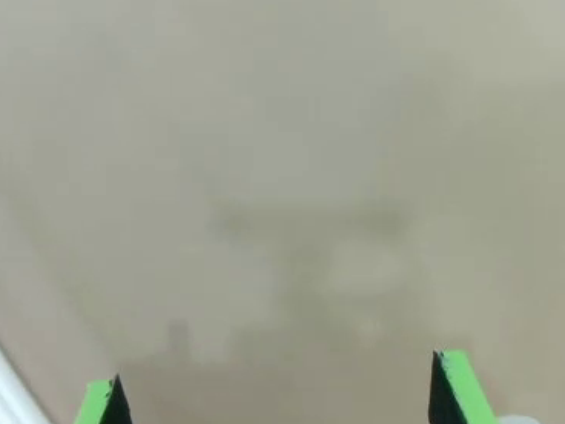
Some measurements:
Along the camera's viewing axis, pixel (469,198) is 239 millimeters out.
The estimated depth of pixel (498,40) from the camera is 247 millimeters.
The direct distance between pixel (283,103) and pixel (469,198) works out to 94 millimeters.
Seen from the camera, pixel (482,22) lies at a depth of 248 millimeters.
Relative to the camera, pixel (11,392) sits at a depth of 233 millimeters.
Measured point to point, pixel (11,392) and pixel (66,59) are 166 millimeters apart.
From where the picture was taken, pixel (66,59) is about 258 millimeters away.
